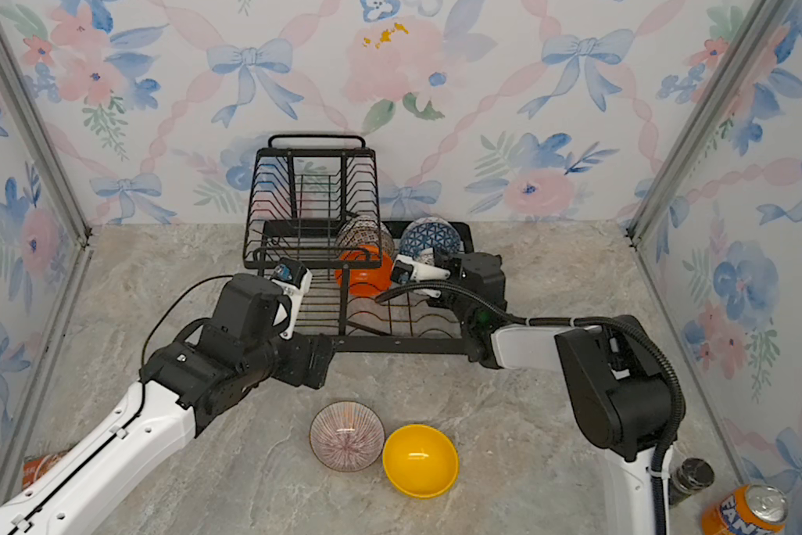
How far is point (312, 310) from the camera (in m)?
1.10
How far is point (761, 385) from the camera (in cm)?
92.4
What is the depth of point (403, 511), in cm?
86.6
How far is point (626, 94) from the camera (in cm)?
103.1
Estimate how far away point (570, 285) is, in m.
1.14
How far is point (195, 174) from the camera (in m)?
1.16
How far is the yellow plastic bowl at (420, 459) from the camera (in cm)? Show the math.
Physical span ~ 11.5 cm
Opposite edges: (382, 459), (459, 459)
Span in the image = 459 - 382 = 77 px
Focal length ~ 580 px
Distance from the camera = focal length * physical span / span in the image = 580 * 11.5 / 77 = 86.6 cm
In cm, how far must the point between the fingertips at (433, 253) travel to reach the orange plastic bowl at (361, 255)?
26.6
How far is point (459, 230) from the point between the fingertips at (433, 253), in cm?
9.3
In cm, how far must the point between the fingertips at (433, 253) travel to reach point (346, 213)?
19.0
